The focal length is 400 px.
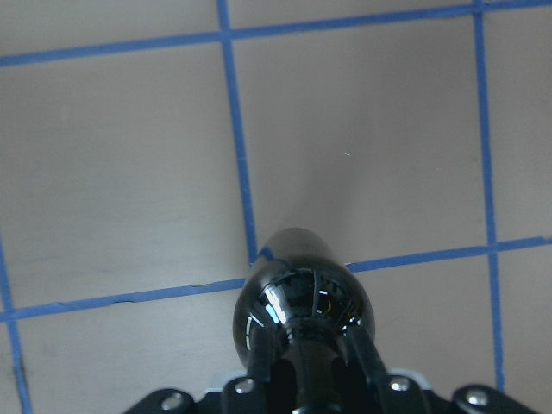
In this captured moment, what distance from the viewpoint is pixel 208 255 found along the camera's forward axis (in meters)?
0.393

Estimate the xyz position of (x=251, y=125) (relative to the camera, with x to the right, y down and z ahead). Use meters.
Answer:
(-0.027, -0.078, 0.385)

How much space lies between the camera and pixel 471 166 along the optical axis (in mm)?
398

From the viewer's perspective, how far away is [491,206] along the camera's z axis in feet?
1.321

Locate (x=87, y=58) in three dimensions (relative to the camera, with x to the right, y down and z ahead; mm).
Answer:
(-180, -139, 372)

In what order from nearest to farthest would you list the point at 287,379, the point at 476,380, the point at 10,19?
the point at 287,379
the point at 10,19
the point at 476,380

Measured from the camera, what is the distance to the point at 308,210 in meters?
0.394

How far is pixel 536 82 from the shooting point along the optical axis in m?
0.394

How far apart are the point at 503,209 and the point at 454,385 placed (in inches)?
7.48

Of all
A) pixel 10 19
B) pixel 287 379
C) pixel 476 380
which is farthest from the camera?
pixel 476 380

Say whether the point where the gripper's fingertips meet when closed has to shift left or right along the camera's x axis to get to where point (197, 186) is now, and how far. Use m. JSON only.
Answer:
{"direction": "left", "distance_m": 0.092}

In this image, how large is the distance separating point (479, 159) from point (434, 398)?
33.8 cm

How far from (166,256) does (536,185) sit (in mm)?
377

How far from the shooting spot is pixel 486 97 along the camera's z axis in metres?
0.393

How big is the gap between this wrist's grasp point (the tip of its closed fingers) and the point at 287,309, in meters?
0.027

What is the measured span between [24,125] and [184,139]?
0.490 feet

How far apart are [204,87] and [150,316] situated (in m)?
0.230

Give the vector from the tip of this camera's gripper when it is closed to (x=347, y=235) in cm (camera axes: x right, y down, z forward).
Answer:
(5.5, -2.9, 23.8)

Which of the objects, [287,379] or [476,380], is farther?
[476,380]

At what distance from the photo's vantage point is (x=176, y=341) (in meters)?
0.399

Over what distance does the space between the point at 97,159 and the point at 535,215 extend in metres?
0.439

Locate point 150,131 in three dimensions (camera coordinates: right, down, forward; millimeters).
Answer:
(-123, -71, 381)

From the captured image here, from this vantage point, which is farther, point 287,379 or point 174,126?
point 174,126

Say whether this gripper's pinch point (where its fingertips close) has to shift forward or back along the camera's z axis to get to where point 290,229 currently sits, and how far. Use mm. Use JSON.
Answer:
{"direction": "forward", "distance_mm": 225}

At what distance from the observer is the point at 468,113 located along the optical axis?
0.394 metres

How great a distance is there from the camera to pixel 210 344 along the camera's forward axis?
40.1cm

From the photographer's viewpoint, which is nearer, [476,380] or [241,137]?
[241,137]
